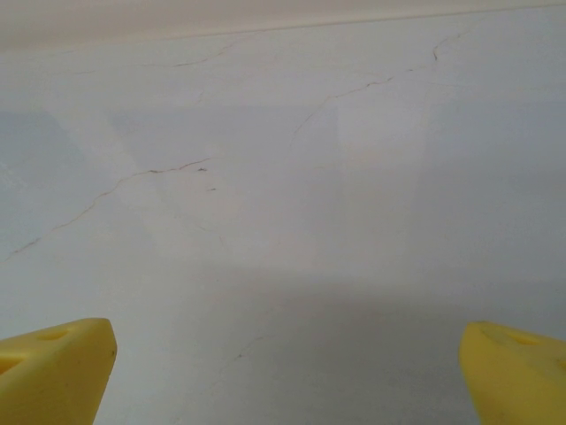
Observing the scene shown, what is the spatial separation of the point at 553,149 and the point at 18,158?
0.42 m

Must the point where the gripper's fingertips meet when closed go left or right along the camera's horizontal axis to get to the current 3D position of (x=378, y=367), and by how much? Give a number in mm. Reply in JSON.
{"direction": "right", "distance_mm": 41}

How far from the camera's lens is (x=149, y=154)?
283mm

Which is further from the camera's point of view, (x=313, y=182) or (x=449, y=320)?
(x=313, y=182)

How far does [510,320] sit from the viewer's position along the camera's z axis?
0.15 metres

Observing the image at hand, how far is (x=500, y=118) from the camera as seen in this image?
0.23 meters

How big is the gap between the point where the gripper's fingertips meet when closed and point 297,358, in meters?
0.07

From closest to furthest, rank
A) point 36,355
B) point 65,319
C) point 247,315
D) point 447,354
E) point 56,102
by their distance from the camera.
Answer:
point 36,355 < point 447,354 < point 247,315 < point 65,319 < point 56,102

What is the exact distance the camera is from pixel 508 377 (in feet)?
0.24

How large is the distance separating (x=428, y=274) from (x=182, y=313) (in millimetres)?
129

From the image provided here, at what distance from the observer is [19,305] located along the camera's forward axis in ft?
0.69

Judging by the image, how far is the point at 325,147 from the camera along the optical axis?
9.81 inches

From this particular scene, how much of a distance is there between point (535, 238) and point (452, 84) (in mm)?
146

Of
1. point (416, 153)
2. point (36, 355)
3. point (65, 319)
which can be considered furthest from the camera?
point (416, 153)

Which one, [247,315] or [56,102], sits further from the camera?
[56,102]

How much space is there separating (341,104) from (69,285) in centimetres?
23.1

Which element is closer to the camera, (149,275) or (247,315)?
(247,315)

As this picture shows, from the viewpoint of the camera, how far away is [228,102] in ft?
1.02

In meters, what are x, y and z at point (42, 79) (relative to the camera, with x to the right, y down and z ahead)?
(-0.297, -0.165, 0.426)

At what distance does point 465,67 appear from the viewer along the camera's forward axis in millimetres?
279

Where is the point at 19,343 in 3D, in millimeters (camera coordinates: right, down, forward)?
(-57, 28, 75)

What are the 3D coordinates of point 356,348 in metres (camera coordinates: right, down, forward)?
(0.035, 0.062, 0.158)

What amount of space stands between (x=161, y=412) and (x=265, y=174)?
15.1cm

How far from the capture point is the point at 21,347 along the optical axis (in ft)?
0.24

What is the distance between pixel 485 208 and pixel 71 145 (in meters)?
0.33

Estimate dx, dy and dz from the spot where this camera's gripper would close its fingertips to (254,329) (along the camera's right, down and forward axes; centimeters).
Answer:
(-1.5, 2.5, 7.9)

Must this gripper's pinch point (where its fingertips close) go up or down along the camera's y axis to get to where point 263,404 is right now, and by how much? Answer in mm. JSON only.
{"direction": "down", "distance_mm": 50}
